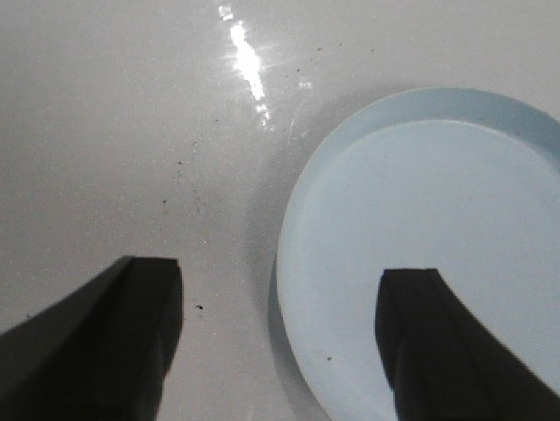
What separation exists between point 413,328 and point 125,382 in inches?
1.95

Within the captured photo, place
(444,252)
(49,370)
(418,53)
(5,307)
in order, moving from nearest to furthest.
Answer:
(49,370)
(5,307)
(444,252)
(418,53)

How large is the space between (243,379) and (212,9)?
0.190 metres

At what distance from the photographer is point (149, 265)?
11.0 cm

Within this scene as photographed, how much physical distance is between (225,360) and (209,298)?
29 mm

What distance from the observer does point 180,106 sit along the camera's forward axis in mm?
252

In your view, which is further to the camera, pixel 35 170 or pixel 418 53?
pixel 418 53

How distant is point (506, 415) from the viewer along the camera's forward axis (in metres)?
0.071

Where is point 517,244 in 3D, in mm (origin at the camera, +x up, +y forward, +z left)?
(-17, 254, -122)

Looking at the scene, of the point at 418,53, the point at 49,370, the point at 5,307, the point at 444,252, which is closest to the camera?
the point at 49,370

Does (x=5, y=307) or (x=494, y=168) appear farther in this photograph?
(x=494, y=168)

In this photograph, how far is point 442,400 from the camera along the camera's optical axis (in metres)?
0.074

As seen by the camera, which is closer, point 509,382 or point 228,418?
point 509,382

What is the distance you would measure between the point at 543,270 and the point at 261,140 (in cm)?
15.8

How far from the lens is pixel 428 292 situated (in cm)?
10.3

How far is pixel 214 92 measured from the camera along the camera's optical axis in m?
0.256

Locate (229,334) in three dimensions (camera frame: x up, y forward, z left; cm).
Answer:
(-5.7, 23.1, 2.3)

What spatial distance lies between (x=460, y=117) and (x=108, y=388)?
24.1 centimetres

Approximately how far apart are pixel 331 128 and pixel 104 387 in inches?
7.96

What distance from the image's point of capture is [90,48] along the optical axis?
0.834 feet

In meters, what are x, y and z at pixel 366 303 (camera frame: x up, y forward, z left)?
(-0.044, 0.240, -0.042)

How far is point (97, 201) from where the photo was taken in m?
0.237

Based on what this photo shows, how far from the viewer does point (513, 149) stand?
0.267 metres
